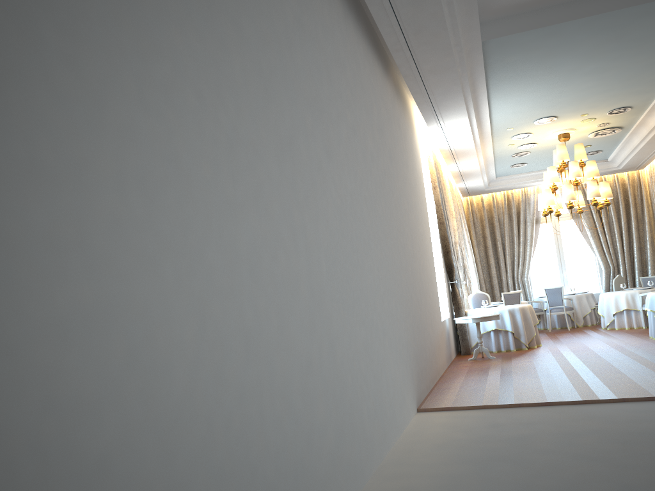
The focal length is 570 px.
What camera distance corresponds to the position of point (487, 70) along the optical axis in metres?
8.09

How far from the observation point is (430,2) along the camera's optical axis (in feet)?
18.2

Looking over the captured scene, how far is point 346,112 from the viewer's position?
4.97 meters

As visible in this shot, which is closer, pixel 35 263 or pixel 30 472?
pixel 30 472

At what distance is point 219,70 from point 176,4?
0.37 m

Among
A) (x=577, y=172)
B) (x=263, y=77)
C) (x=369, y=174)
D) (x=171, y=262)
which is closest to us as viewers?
(x=171, y=262)

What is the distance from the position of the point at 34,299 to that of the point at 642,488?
11.5 ft

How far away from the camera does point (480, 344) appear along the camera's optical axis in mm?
10192

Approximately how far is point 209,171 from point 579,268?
74.5 feet

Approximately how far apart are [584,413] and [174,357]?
15.3 feet

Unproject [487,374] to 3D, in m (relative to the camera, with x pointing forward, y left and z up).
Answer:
(8.27, -2.33, -1.88)

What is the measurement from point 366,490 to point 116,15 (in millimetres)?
3277

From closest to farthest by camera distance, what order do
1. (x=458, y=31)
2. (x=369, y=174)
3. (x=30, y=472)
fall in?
(x=30, y=472) < (x=369, y=174) < (x=458, y=31)

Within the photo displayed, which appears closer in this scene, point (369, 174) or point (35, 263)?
point (35, 263)

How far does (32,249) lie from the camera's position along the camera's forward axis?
1442 millimetres

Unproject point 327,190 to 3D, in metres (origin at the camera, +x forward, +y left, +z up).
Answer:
(4.07, 0.00, 0.40)

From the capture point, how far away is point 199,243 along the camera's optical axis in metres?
2.24

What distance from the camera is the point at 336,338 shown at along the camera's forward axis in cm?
380

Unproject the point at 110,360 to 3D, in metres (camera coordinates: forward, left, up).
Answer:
(1.66, 0.64, -0.34)

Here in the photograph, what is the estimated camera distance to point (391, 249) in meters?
6.14

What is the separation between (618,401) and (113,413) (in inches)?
216

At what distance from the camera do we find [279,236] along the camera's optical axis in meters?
3.06

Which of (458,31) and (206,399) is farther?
(458,31)
